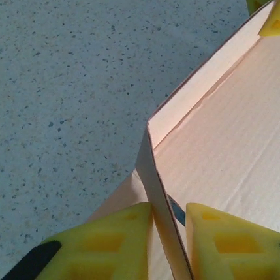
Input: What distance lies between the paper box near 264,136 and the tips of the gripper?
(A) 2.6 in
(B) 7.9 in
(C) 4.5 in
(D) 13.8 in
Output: C
